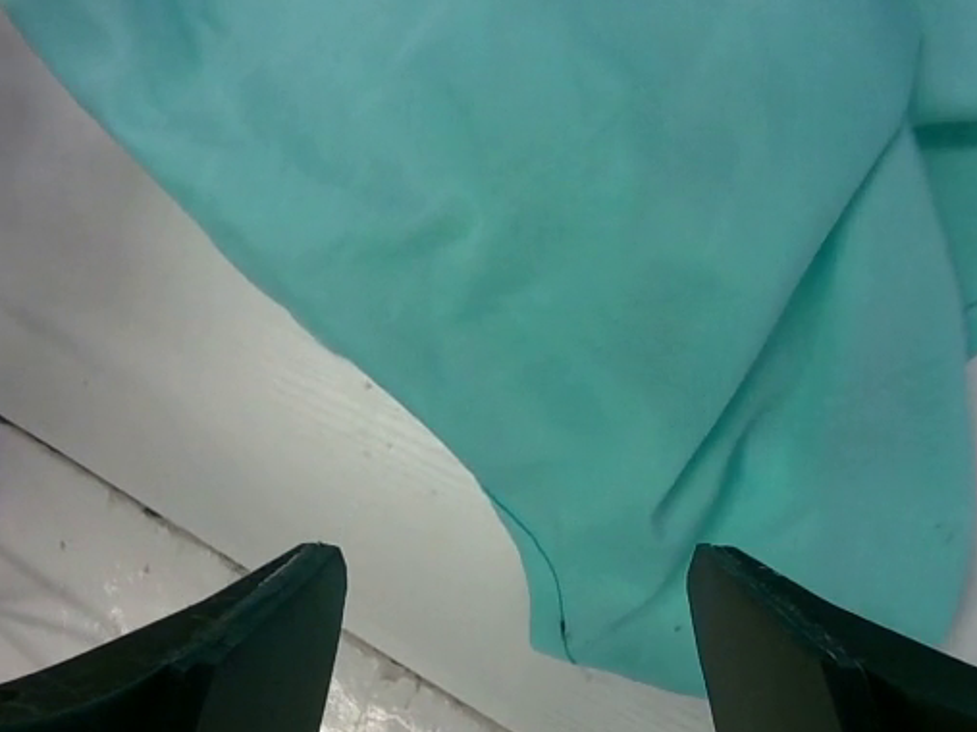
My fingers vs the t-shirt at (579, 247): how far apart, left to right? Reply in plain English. 1.8 cm to the right or so.
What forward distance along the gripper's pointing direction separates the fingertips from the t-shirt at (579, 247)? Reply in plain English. Around 10.5 cm forward.
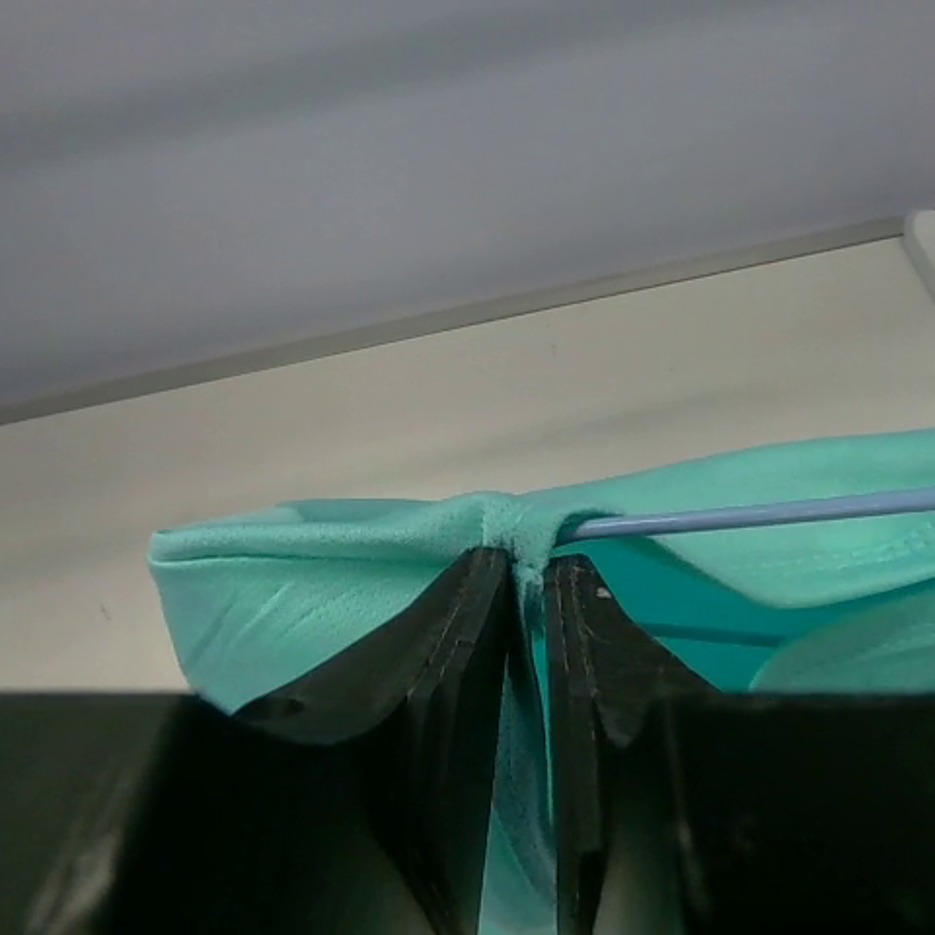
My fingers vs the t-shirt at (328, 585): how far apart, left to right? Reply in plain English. 4.2 cm to the left or so.
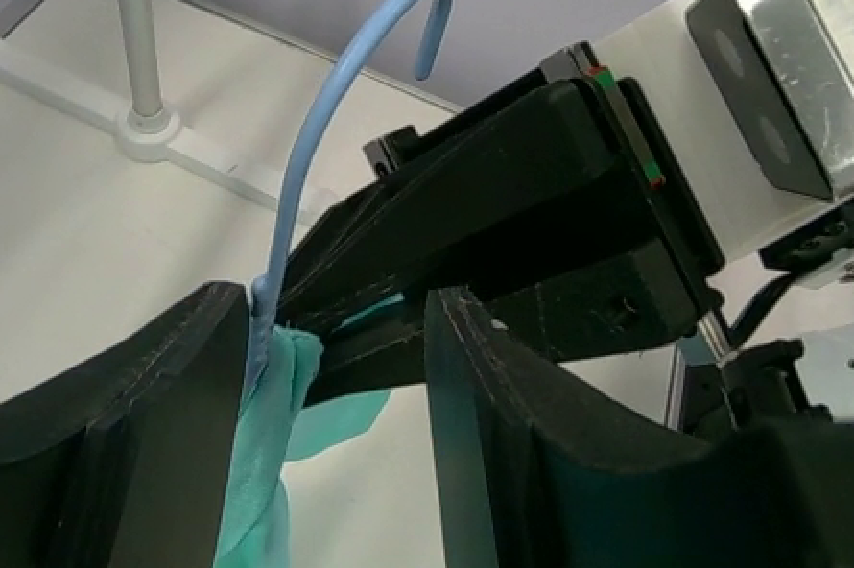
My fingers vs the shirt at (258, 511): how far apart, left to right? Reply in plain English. 1.9 cm to the left or so.
